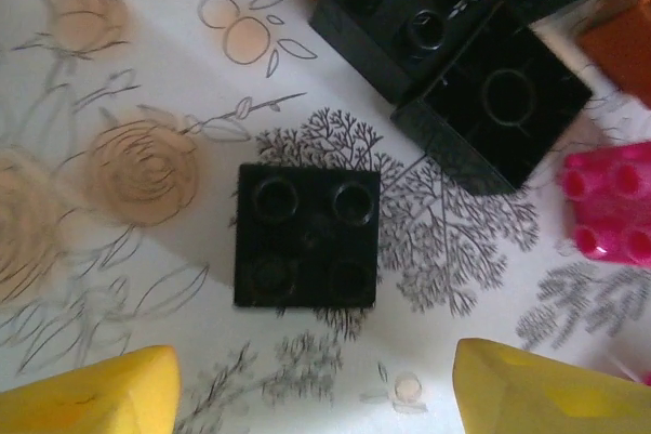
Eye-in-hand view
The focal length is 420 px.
If this camera image were flipped horizontally twice, which side of the pink lego near (606, 182) would the black lego near (308, 220) be on: right or left? -> Left
If a robot used the black lego near (308, 220)'s position as its estimate of where the pink lego near (606, 182) is, which way would that estimate be off in the image, right or left? -> Left
